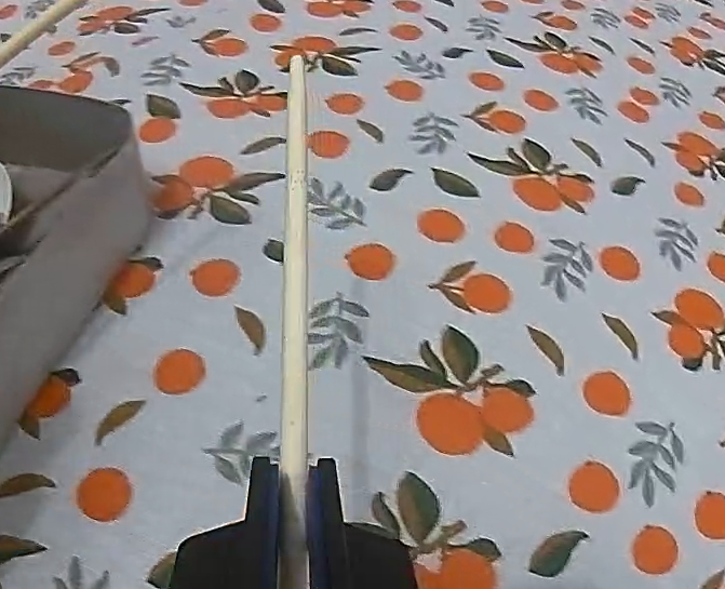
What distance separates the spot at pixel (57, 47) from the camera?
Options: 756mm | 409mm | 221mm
409mm
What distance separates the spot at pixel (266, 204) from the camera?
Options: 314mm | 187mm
314mm
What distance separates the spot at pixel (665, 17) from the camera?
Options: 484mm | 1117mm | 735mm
484mm
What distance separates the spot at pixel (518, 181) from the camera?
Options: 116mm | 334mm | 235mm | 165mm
334mm
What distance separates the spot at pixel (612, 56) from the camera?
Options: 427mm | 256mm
427mm
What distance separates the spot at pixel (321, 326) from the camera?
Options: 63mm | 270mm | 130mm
270mm
